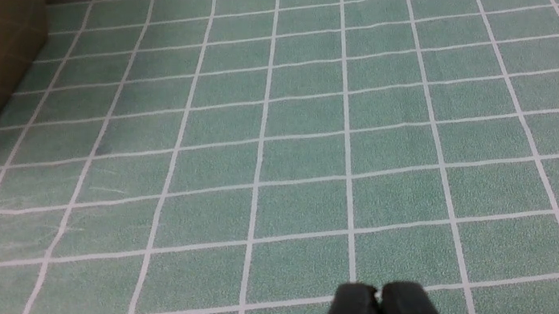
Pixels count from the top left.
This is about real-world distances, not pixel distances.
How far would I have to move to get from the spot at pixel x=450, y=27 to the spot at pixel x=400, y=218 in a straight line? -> roughly 7.4 inches
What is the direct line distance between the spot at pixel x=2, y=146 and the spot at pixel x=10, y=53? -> ~2.7 inches
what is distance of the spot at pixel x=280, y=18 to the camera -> 20.7 inches from the camera.
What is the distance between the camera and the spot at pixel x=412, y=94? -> Looks like 16.6 inches.
